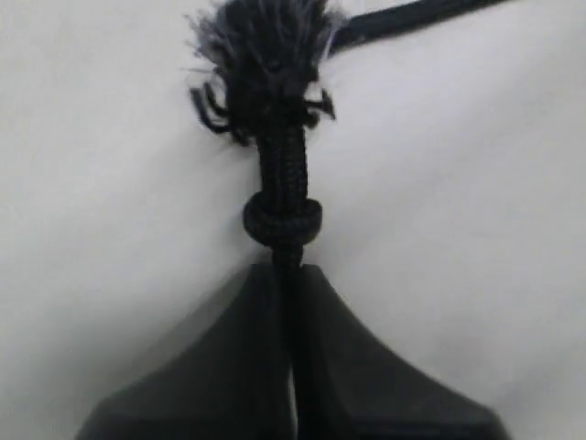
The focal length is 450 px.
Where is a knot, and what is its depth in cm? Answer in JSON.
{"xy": [291, 229], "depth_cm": 11.4}
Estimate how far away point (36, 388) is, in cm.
12.4
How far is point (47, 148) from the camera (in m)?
0.127
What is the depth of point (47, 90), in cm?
12.8
